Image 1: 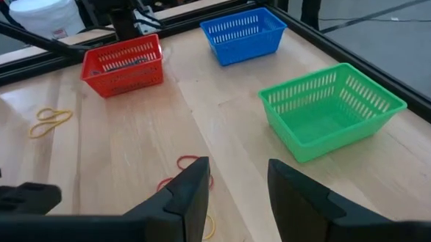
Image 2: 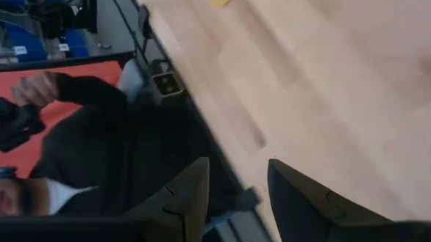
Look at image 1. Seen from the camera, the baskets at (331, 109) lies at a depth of 0.37 m.
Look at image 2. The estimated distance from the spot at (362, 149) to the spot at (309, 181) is 0.15 m.
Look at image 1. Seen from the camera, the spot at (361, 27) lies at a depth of 2.17 m.
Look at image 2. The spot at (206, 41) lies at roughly 0.33 m from the camera.
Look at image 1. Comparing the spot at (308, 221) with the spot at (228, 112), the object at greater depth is the spot at (228, 112).
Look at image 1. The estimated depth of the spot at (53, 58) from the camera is 0.58 m.
